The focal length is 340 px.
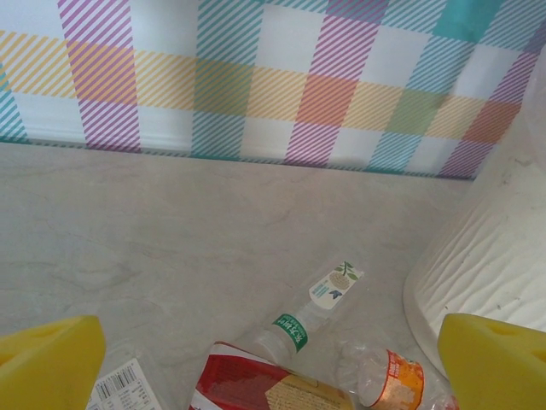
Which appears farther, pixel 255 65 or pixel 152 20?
pixel 255 65

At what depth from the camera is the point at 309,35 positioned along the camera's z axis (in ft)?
1.60

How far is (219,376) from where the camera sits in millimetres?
284

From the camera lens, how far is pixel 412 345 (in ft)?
1.35

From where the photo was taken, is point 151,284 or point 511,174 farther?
point 151,284

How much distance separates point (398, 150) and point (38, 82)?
627 millimetres

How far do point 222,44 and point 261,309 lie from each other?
1.219ft

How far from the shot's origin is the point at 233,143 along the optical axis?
603 millimetres

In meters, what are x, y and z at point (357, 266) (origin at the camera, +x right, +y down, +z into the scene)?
(0.130, 0.088, 0.486)

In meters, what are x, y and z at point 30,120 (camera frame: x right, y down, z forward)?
(-0.375, -0.136, 0.523)

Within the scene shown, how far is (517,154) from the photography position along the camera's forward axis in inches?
10.87

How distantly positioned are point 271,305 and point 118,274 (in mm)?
190

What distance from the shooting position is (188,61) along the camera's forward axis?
49.2 cm

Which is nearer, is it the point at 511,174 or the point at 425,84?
the point at 511,174

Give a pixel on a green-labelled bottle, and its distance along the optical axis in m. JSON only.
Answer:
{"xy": [309, 315], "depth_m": 0.360}

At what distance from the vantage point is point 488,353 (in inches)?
2.90

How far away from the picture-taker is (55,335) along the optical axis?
0.08 meters

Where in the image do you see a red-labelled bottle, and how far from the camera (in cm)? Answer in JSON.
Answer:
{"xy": [399, 382], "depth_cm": 32.1}

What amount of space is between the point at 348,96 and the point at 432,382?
0.43 metres
